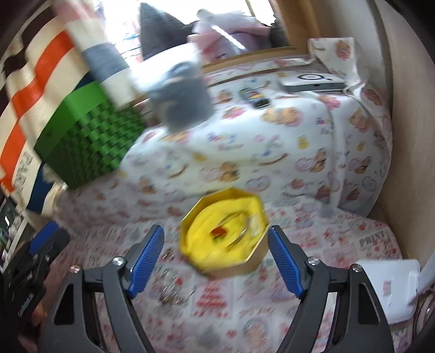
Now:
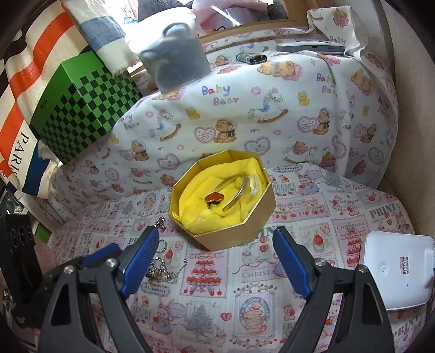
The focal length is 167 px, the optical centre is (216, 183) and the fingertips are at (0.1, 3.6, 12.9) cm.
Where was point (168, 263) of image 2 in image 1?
[179, 289]
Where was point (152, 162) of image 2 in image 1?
[160, 195]
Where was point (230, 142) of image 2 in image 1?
[233, 180]
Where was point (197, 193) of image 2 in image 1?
[203, 227]
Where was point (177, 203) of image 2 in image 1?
[185, 237]
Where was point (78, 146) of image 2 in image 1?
[86, 177]
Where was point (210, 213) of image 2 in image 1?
[216, 247]
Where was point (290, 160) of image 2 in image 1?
[288, 193]
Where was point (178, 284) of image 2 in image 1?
[189, 307]
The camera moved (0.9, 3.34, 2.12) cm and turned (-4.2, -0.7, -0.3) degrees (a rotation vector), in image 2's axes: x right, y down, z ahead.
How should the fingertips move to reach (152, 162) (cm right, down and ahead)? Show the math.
In image 1: (160, 195)
Lens distortion: too large to triangulate
Depth ≈ 24.2 cm
Right of the camera ≈ -9.8 cm
Down from the camera ≈ -3.2 cm
From the fingertips = (right, down, depth) − fingertips = (-9.8, -3.2, 24.2) − (0.1, 3.6, 12.9) = (-9.9, -6.8, 11.3) cm
Between the fingers? no
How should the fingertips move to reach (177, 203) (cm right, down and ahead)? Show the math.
In image 1: (185, 237)
Lens distortion: too large to triangulate
Depth ≈ 20.5 cm
Right of the camera ≈ -4.9 cm
Down from the camera ≈ 2.6 cm
From the fingertips = (right, down, depth) − fingertips = (-4.9, 2.6, 20.5) − (0.1, 3.6, 12.9) = (-5.0, -1.0, 7.6) cm
Between the fingers? no
